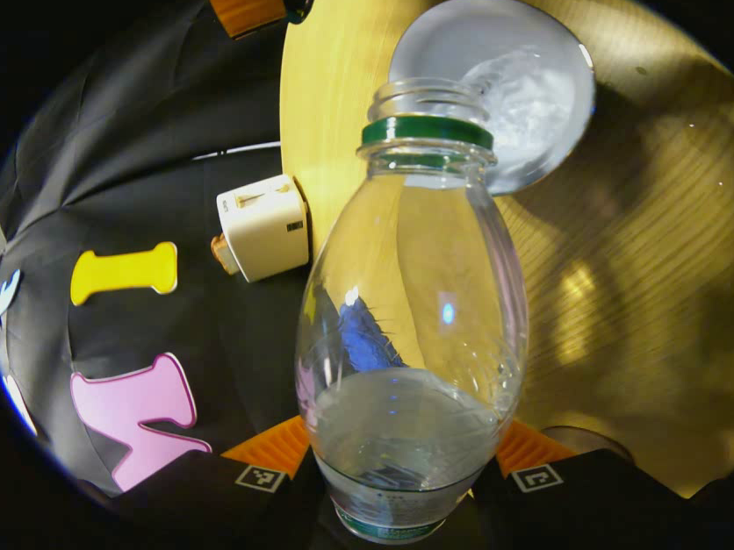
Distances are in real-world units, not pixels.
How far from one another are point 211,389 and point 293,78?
541 millimetres

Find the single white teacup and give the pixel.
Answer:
(506,92)

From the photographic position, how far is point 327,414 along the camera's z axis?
3.08 inches

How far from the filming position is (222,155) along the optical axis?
0.544 m

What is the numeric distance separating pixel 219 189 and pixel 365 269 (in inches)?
23.28

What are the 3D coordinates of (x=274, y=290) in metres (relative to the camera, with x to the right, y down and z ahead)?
(-0.177, 0.033, 0.512)

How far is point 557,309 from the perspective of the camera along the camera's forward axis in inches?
5.07

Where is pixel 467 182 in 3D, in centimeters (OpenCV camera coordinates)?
(2.9, -3.2, 7.6)

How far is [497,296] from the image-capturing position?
2.86 inches

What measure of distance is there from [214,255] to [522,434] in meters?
0.573

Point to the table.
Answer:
(672,250)

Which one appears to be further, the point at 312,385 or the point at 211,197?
the point at 211,197

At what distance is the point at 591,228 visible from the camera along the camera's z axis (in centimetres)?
9.7

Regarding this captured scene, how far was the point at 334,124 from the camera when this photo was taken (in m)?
0.267

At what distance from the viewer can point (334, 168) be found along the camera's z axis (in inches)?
12.20

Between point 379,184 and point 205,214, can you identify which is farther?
point 205,214

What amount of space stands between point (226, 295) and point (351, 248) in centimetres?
47.5

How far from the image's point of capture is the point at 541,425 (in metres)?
0.157

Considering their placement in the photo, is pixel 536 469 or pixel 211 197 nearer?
pixel 536 469
